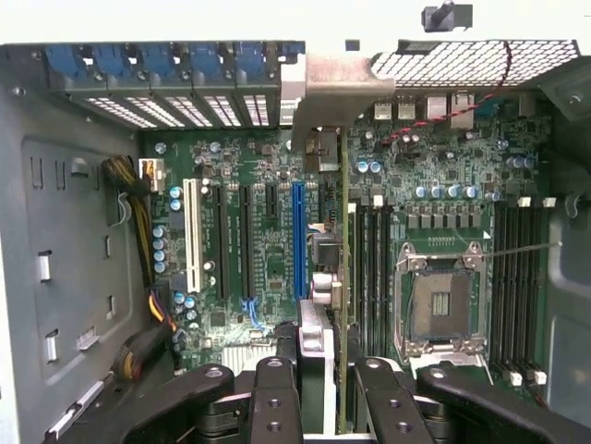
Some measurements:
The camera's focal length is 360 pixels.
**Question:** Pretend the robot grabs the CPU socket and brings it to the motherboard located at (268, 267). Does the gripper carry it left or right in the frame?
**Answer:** left

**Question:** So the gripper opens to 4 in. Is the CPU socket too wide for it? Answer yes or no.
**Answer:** no

